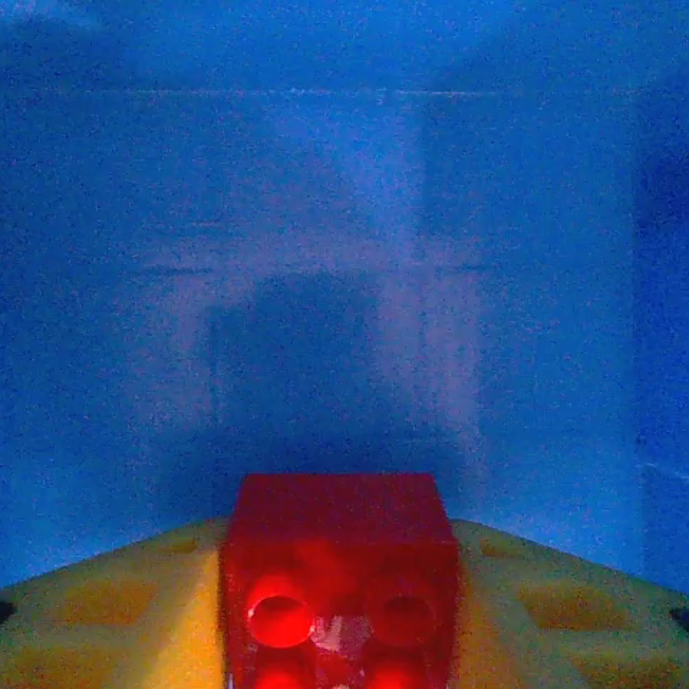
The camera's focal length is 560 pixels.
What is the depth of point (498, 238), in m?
0.106
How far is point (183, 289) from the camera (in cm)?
10.3
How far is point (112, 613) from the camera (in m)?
0.069
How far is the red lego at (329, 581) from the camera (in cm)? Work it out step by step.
Actual size ~ 3.2 cm
Edges: (223, 581), (458, 581)
Size in pixels = 458 - 223 = 235 px
Distance = focal length * actual size / size in pixels = 560 * 3.2 / 235 = 7.6 cm
